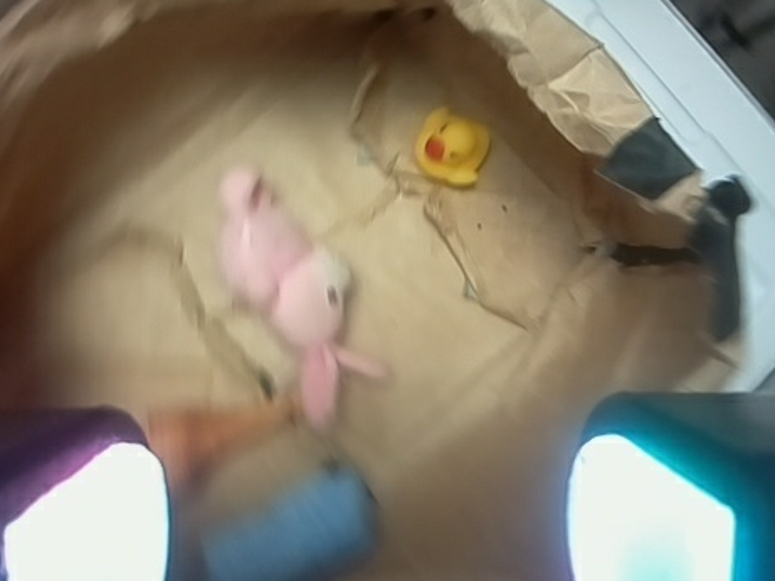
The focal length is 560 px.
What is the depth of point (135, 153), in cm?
24.5
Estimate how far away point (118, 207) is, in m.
0.245
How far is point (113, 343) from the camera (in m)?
0.236
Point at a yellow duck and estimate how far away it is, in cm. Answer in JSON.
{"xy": [453, 141], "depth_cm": 23.6}
